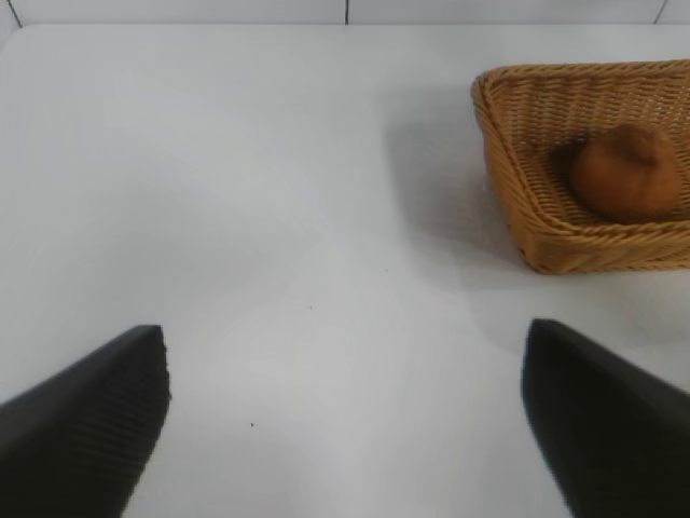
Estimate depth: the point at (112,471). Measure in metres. 0.098 metres
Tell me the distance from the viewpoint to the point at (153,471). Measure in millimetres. 347 millimetres
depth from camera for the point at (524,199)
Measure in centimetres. 39.1 centimetres
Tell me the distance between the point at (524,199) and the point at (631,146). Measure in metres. 0.122 metres
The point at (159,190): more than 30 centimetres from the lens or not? yes
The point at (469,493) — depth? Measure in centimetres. 34.5 centimetres
